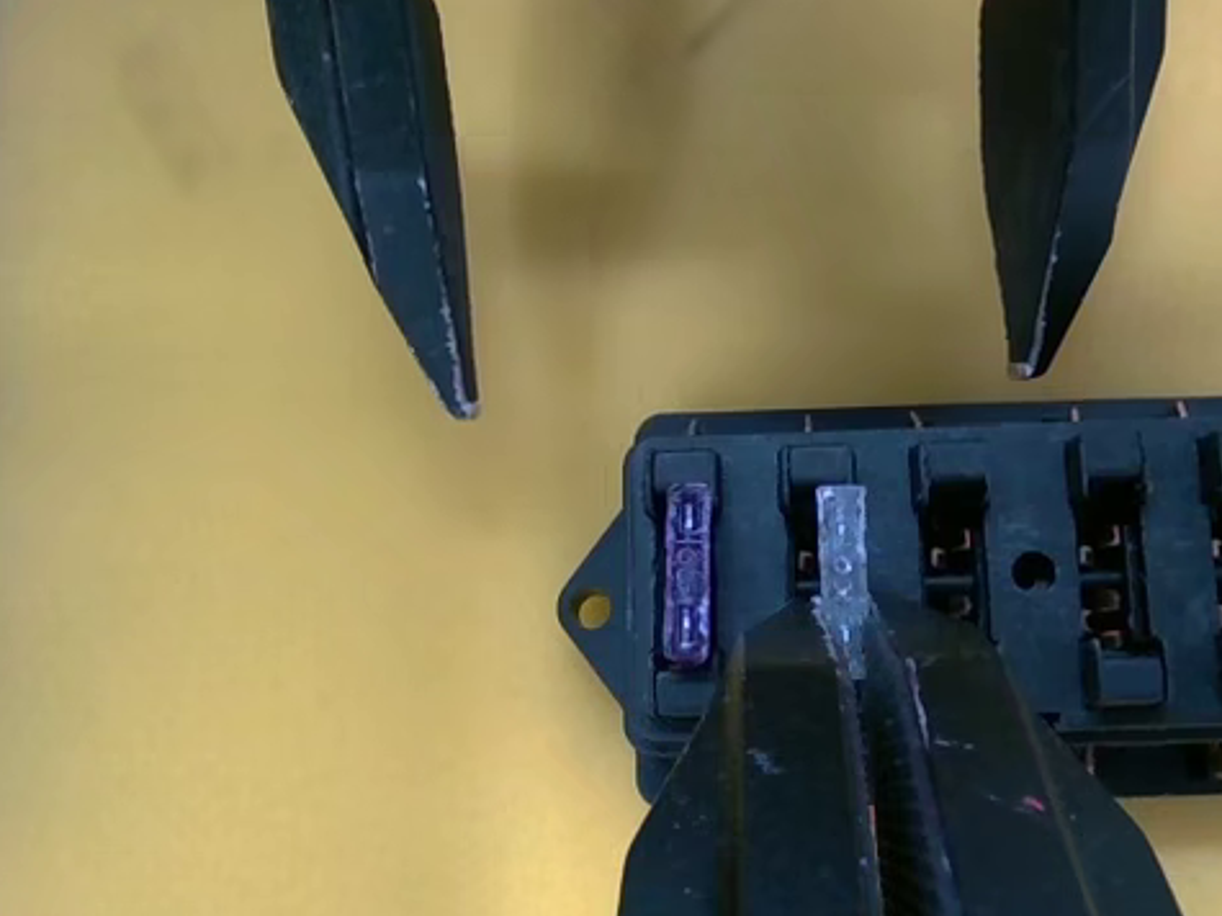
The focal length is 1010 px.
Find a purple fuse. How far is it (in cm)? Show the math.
Location: (688, 515)
Edge pixels: (686, 485), (686, 667)
Apparent size = 667 − 485 = 182 px
Actual size ≈ 2.0 cm
Depth = focal length × actual size / apparent size = 1010 × 2.0 / 182 = 11.1 cm
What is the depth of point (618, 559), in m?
0.13
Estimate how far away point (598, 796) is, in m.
0.13
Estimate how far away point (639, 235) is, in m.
0.15
